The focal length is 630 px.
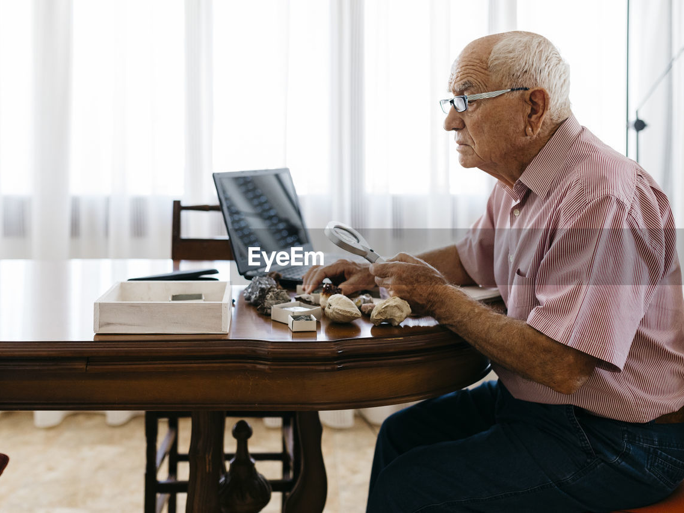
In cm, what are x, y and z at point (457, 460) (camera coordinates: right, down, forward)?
(21, 37, 112)

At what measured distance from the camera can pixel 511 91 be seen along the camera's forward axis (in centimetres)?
122

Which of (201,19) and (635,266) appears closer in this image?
(635,266)

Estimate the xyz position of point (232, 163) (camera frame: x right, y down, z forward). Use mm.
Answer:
(-487, -415, 2792)

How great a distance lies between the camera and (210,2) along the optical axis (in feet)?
8.83

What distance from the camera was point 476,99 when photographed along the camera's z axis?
4.12ft

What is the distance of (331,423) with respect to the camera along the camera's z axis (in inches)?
112

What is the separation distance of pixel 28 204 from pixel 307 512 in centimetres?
198

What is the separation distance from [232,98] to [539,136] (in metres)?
1.82

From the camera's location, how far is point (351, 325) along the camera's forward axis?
3.70 feet

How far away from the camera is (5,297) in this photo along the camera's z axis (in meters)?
1.34

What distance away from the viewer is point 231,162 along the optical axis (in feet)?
9.16

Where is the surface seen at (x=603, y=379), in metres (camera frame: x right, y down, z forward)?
(0.46, 0.21, 1.09)

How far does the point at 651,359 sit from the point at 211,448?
881mm

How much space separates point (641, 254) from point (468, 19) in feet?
6.47

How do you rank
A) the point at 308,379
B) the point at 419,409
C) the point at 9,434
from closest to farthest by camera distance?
the point at 308,379 < the point at 419,409 < the point at 9,434

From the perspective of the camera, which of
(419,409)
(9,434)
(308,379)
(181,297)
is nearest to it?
(308,379)

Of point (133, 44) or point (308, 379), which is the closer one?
point (308, 379)

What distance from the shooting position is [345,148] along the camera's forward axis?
2.78m

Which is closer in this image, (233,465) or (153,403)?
(153,403)

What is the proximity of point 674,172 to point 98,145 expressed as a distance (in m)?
2.48

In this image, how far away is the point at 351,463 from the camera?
8.18ft

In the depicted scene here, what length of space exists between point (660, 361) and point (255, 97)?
6.86 ft
